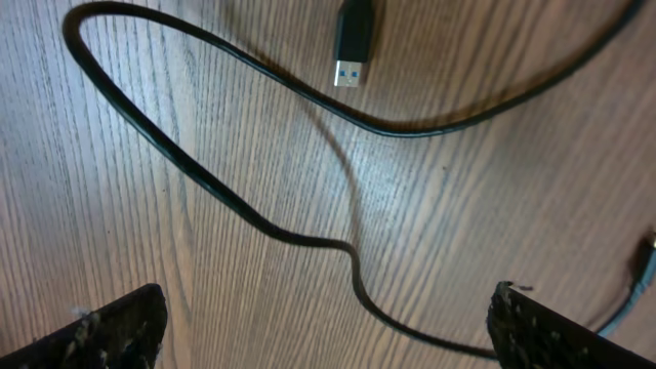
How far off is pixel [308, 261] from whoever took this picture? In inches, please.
roughly 8.7 inches
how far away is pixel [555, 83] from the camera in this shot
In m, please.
roughly 0.159 meters
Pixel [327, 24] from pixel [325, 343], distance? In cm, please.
roughly 21.8 centimeters
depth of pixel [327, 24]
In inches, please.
roughly 6.3 inches
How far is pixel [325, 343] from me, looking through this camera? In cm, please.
roughly 25.2 centimeters
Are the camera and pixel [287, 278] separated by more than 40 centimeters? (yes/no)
no
